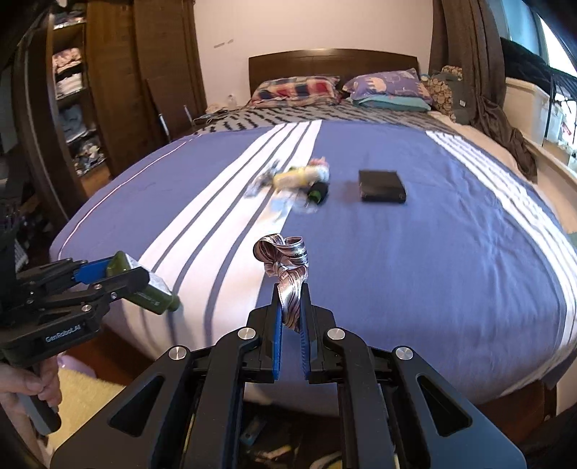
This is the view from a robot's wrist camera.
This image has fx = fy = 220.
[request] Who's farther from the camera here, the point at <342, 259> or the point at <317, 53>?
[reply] the point at <317, 53>
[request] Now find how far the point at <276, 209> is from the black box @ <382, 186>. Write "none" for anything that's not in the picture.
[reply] 0.165m
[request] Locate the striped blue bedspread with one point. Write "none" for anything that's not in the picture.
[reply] <433, 235>
